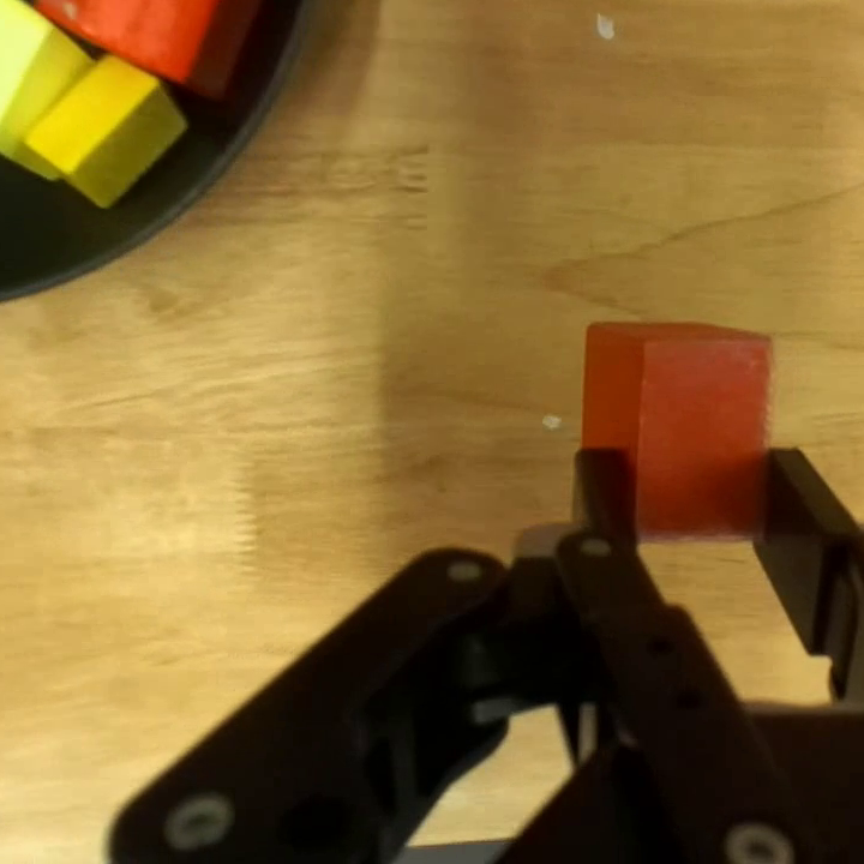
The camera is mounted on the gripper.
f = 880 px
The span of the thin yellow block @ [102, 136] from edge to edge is 2.7 centimeters.
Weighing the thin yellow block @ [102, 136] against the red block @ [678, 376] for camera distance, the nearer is the red block.
